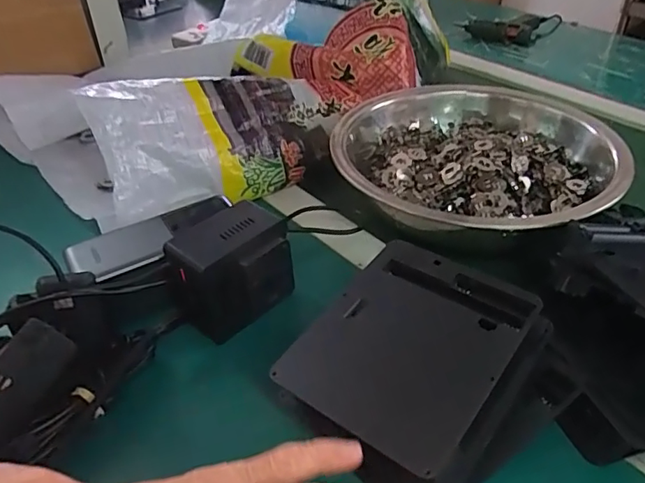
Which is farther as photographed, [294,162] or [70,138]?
[70,138]

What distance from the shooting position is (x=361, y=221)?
465 millimetres

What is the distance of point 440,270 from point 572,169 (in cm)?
23.8

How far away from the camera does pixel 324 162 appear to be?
55.4 cm

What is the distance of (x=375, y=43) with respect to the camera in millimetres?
628

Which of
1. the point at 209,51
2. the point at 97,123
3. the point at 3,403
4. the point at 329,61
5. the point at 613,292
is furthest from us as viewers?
the point at 209,51

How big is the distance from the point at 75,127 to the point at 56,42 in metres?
0.15

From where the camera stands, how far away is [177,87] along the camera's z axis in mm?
501

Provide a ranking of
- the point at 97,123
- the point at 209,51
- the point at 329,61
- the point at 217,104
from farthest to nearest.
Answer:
1. the point at 209,51
2. the point at 329,61
3. the point at 217,104
4. the point at 97,123

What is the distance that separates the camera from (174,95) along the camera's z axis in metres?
0.49

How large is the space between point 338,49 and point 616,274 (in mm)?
442

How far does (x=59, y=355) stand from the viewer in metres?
0.32

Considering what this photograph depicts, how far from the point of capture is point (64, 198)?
54.2 centimetres

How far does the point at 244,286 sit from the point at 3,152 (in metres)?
0.43

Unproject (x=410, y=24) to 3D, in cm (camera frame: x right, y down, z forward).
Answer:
(10.7, -26.6, 65.2)

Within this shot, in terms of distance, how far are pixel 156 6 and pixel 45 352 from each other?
3.588ft

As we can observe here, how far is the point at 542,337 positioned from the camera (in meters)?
0.31

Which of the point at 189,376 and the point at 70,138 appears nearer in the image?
the point at 189,376

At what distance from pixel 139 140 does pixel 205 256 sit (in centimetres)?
15.6

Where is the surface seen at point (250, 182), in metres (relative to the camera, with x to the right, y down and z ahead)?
(-0.068, -0.057, 0.516)

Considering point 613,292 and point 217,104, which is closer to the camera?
point 613,292

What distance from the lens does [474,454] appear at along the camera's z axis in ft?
0.89

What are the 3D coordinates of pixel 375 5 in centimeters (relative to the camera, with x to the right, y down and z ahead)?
(6.3, -27.5, 62.3)
